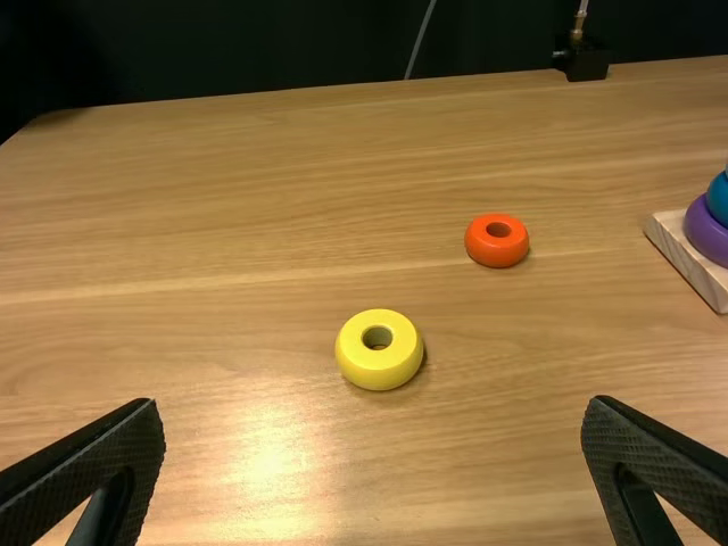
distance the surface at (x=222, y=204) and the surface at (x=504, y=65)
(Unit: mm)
Approx. 443 millimetres
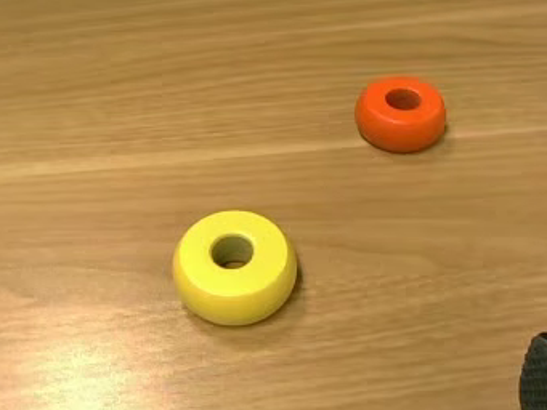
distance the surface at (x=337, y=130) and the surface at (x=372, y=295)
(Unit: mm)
Approx. 100 millimetres
